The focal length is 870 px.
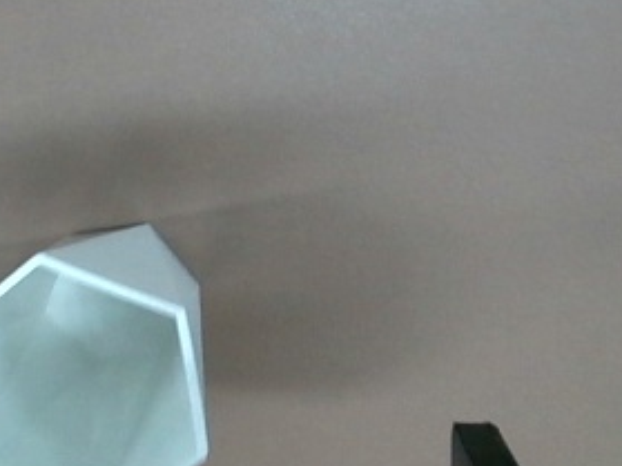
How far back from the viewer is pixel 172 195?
33.8 cm

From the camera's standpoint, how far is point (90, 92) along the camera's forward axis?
327 mm

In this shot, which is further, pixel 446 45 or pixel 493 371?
pixel 493 371

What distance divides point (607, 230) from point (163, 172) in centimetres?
17.6

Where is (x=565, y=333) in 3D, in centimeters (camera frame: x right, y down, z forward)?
(10.1, 3.9, 35.9)

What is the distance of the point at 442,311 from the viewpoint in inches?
13.95

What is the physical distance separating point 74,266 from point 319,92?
0.391 feet

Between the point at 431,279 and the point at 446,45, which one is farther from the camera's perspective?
the point at 431,279

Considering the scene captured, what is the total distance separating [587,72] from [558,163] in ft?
0.121

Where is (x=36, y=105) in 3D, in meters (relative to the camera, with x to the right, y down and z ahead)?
(-0.107, -0.049, 0.327)

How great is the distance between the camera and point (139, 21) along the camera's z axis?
322 mm

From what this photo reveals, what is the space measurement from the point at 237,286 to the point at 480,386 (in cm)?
10.6

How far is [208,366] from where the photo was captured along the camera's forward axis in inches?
13.99

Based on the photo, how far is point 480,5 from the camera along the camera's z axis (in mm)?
327

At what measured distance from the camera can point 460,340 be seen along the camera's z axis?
357mm

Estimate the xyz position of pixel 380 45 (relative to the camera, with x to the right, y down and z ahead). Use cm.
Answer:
(2.6, -7.2, 32.9)

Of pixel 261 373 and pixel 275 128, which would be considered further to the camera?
pixel 261 373

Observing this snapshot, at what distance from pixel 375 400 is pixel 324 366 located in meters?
0.025

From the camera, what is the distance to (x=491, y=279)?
352 mm

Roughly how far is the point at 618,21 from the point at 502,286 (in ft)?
0.369

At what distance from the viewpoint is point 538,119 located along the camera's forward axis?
33.8 centimetres
